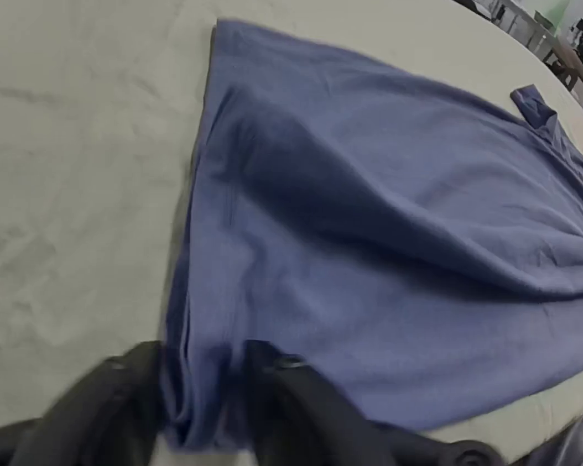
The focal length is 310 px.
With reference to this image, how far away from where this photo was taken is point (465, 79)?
1.222 feet

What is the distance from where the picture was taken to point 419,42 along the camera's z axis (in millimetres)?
392

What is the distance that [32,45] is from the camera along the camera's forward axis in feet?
0.58

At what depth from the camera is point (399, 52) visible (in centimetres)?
33.9

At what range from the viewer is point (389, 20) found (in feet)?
1.35

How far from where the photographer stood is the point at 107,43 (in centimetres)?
20.1

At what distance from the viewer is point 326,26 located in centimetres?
31.5
